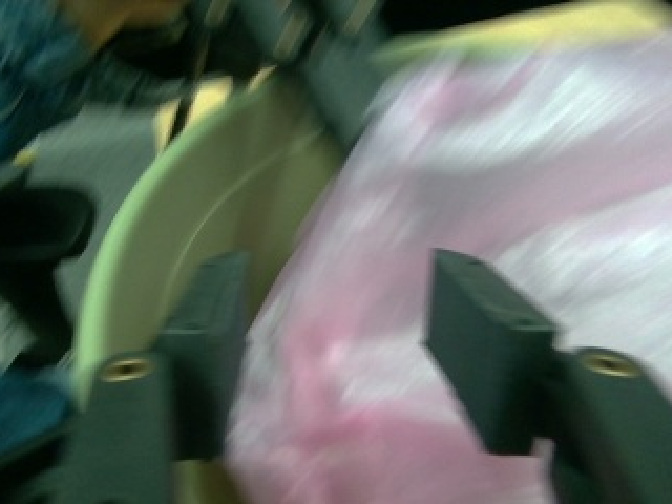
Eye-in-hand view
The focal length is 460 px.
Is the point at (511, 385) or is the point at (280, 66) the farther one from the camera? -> The point at (280, 66)
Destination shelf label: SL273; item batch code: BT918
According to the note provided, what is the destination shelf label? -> The destination shelf label is SL273.
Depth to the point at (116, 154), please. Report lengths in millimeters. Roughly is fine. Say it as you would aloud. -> One thousand four hundred twenty-one millimetres
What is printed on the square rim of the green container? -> The rim is curved, without visible print.
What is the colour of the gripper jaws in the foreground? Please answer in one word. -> Black
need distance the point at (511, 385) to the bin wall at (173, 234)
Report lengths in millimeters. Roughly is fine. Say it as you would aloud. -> One hundred twenty-seven millimetres
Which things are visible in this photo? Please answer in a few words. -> Gripper jaws, a curved-rimmed container, pink-and-white plastic-like material
